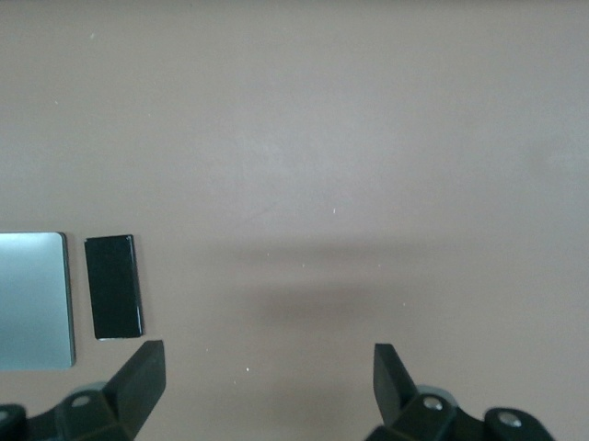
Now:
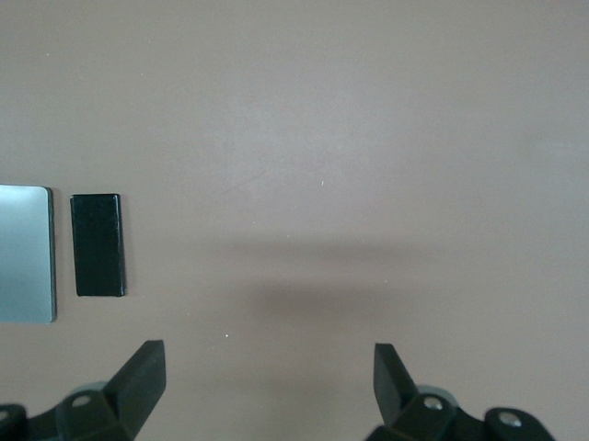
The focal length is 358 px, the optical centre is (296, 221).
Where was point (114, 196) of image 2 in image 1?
[128, 236]
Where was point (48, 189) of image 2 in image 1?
[62, 234]
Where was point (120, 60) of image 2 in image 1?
[127, 103]
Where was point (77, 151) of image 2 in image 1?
[89, 194]
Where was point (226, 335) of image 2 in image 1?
[247, 369]
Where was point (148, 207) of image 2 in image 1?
[162, 245]
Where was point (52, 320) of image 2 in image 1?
[72, 364]
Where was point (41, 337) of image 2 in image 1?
[61, 383]
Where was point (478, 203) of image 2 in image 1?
[490, 220]
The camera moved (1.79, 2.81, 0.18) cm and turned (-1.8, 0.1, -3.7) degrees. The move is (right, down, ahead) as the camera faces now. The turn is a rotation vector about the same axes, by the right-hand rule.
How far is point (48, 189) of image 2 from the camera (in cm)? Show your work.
In image 1: (62, 234)
Lens distortion: small
Without the rotation = (62, 234) rotated by (1.8, -0.1, 3.7) degrees = (61, 208)
Parallax in y = 208 - 189 = 19 px
Pixels from centre = 208 - 221 = -13 px
Depth = (focal length × move down - pixels from centre × move ahead) / parallax = (358 × 2.81 - (-13) × 0.18) / 19 = (1005.98 - (-2.34)) / 19 = 1008.32 / 19 = 53.1 cm
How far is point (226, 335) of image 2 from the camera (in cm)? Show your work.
In image 1: (247, 369)
Lens distortion: small
Without the rotation = (247, 369) rotated by (1.8, -0.1, 3.7) degrees = (238, 353)
Parallax in y = 353 - 335 = 18 px
Pixels from centre = 353 - 221 = 132 px
Depth = (focal length × move down - pixels from centre × move ahead) / parallax = (358 × 2.81 - 132 × 0.18) / 18 = (1005.98 - 23.76) / 18 = 982.22 / 18 = 54.6 cm
